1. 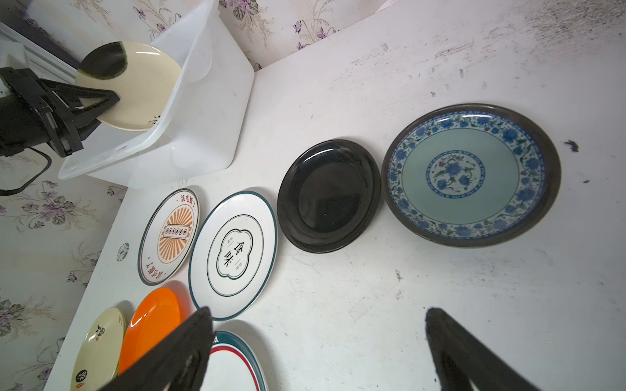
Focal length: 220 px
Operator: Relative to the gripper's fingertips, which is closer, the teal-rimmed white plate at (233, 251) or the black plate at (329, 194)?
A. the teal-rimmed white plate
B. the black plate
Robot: B. the black plate
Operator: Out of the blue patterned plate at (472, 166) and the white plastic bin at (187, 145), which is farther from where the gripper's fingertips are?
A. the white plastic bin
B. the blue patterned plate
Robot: A. the white plastic bin
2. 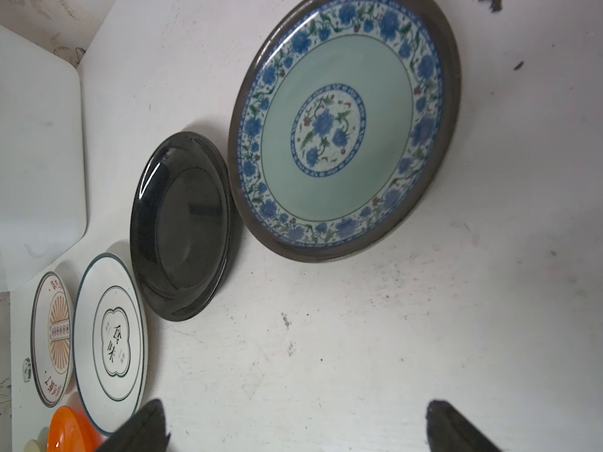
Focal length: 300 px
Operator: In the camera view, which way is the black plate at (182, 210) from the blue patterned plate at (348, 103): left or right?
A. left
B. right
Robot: A. left
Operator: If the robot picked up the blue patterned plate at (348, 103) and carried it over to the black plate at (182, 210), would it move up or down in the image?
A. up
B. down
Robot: B. down
